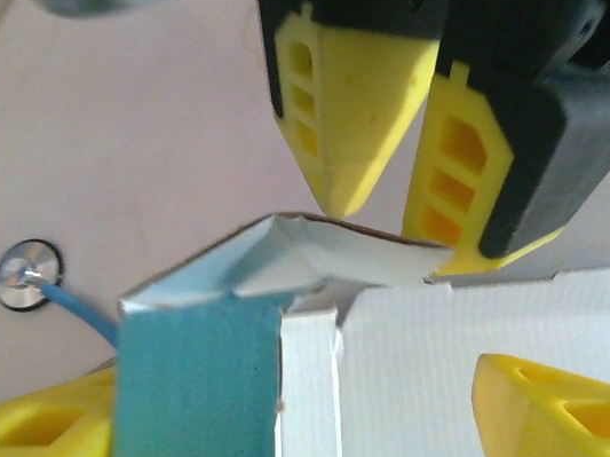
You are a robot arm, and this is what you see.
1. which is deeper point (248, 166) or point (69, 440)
point (248, 166)
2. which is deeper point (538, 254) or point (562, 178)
point (538, 254)
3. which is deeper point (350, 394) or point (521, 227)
point (350, 394)
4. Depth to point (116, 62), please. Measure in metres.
0.32
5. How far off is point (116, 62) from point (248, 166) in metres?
0.14
